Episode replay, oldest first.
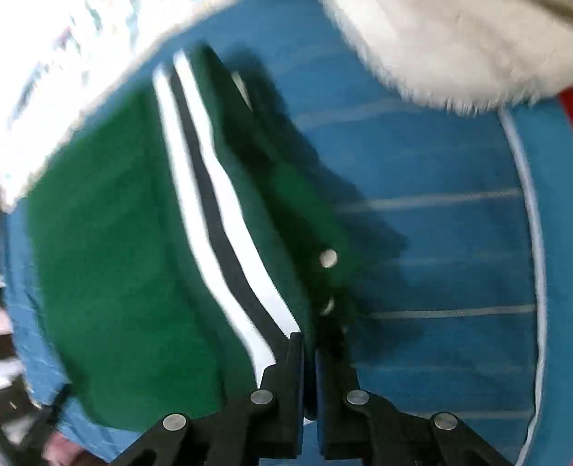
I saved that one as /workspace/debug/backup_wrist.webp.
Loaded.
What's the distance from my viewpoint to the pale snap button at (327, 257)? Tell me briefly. The camera is 13 cm from the pale snap button at (327, 257).
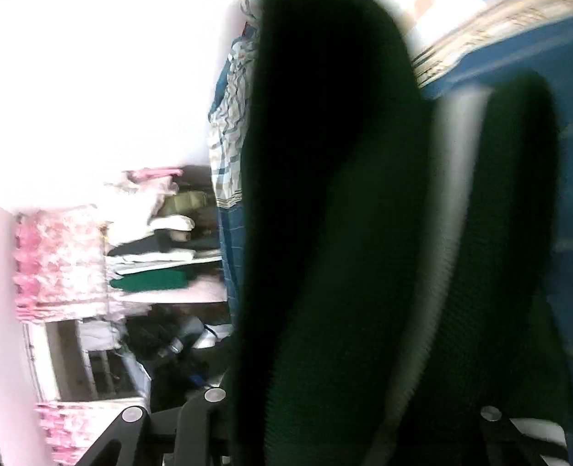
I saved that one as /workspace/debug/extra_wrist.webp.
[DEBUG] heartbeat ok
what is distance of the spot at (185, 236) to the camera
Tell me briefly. Close to 205 cm.
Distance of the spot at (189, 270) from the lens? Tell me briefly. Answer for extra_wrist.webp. About 201 cm.
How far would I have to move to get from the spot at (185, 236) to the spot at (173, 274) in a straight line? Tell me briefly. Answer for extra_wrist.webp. approx 29 cm
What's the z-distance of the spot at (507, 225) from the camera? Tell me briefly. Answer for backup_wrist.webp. It's about 11 cm away.
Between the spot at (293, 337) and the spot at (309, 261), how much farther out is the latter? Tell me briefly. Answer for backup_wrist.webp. 2 cm farther.
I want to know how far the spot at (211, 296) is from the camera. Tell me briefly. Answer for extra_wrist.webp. Somewhere near 203 cm.
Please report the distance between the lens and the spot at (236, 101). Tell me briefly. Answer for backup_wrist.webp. Close to 15 cm.
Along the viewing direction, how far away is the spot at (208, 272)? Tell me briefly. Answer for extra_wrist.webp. Approximately 204 cm.
